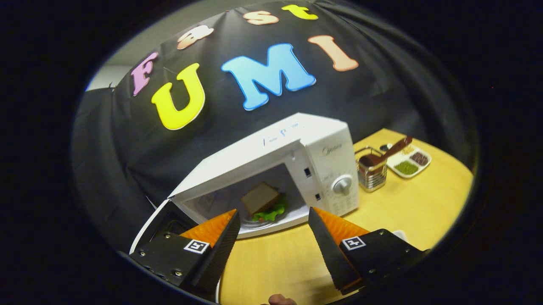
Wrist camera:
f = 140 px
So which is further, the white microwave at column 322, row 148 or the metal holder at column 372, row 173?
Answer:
The metal holder
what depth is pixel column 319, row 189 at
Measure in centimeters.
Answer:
About 24.0 centimetres
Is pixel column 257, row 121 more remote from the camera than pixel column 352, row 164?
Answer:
Yes
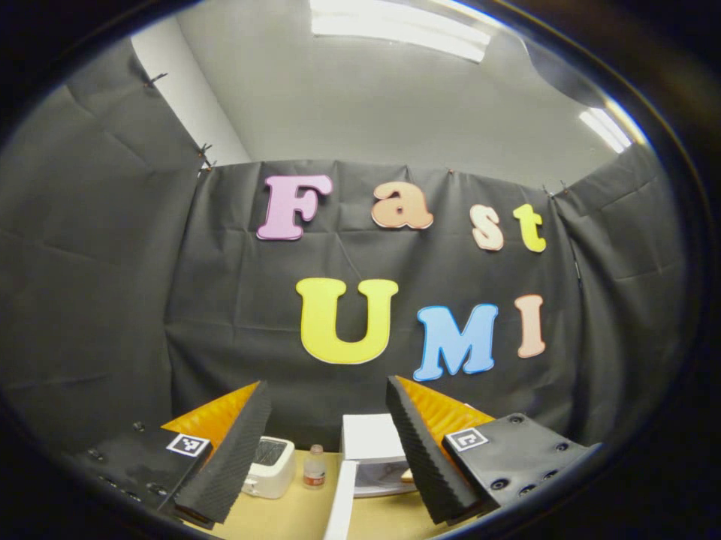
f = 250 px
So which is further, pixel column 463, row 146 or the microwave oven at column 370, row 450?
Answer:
Pixel column 463, row 146
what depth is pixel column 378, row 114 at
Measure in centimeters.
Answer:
About 185.5 centimetres
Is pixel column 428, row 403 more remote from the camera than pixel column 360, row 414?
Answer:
No
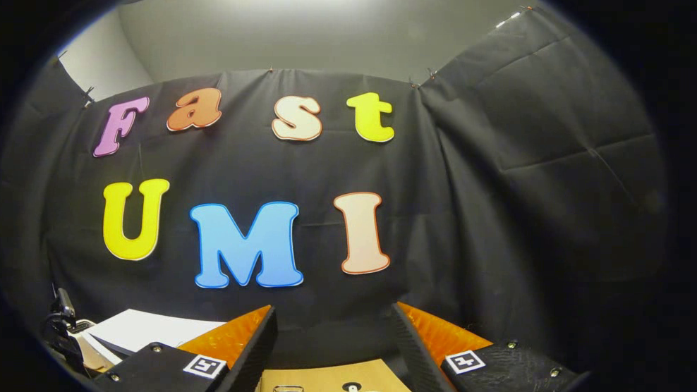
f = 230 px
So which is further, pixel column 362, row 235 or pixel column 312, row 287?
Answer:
Pixel column 362, row 235
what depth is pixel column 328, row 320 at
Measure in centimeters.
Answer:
About 63.6 centimetres
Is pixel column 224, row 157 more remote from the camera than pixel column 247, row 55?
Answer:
No
